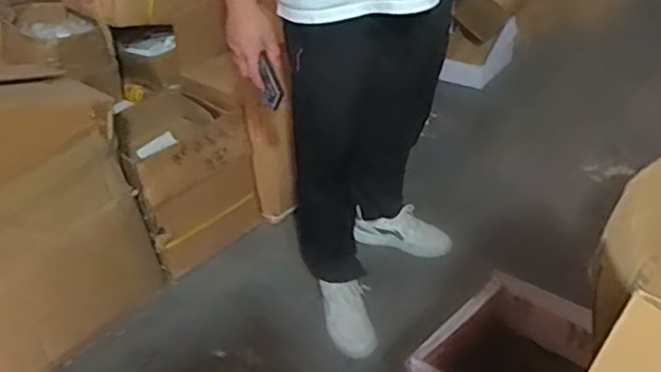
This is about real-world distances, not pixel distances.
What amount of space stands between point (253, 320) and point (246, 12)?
0.81m

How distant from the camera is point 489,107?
2.42 metres

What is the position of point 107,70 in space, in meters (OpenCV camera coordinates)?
(-0.629, -0.326, 1.701)

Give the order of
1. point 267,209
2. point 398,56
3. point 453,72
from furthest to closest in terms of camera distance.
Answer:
point 453,72
point 267,209
point 398,56

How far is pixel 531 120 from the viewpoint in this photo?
2.28 meters

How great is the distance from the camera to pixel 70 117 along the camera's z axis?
4.204 ft

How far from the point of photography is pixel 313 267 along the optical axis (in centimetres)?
153.6

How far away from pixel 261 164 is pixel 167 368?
0.59 meters

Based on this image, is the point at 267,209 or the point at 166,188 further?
the point at 267,209

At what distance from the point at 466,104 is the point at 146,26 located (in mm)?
1277

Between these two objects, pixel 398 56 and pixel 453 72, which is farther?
pixel 453 72

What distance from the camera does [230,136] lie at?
162.3 centimetres

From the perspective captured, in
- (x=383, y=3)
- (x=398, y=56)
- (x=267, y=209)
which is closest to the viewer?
(x=383, y=3)

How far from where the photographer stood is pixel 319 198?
1484mm

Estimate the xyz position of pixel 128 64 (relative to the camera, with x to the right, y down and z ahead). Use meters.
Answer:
(-0.607, -0.363, 1.817)

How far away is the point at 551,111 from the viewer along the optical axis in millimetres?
2231

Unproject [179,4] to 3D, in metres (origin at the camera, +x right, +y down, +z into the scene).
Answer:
(-0.436, -0.524, 1.756)

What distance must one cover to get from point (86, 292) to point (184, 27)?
2.647 feet

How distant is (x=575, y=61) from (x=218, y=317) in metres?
1.48

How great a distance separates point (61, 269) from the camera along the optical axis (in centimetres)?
141.2

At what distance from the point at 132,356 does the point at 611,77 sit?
1.73 meters

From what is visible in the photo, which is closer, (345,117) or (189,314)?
(345,117)

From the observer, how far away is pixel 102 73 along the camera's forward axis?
1.70 metres
